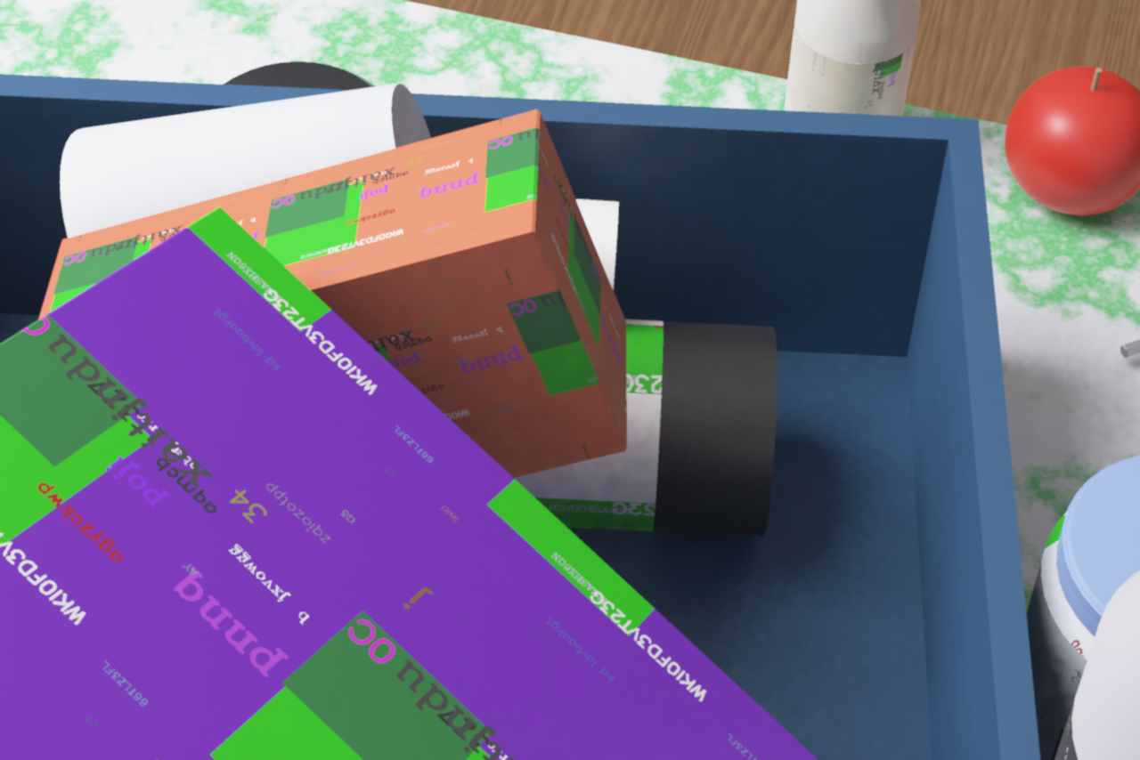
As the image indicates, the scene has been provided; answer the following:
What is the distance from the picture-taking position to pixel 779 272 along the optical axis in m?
0.903

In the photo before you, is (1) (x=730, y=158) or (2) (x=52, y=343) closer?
(2) (x=52, y=343)

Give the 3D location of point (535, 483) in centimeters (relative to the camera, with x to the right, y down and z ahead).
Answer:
(-1.2, 3.6, 82.9)

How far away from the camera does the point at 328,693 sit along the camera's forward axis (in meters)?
0.593

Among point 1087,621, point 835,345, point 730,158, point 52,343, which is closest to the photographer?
point 52,343

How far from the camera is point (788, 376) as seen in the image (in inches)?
36.51

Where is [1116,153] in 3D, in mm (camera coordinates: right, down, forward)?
(219, -91, 953)

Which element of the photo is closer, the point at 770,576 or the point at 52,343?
the point at 52,343

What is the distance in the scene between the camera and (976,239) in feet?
2.672

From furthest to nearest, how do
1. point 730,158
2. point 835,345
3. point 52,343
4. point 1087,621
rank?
1. point 835,345
2. point 730,158
3. point 1087,621
4. point 52,343

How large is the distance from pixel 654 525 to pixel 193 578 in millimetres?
279

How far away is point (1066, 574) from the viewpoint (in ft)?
2.377

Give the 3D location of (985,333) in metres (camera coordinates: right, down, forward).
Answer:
(0.137, -0.015, 0.786)

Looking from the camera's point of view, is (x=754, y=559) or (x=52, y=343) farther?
(x=754, y=559)

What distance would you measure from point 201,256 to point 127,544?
10.6 cm

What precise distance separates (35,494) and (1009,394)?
456 millimetres

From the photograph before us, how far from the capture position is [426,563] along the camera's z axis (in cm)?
63.5

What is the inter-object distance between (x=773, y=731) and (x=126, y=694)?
0.616 feet

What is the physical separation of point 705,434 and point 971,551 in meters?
0.113

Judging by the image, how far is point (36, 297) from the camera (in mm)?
933

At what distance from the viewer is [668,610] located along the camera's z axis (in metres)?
0.853

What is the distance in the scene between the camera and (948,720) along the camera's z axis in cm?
78.0

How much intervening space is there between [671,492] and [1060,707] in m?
0.158
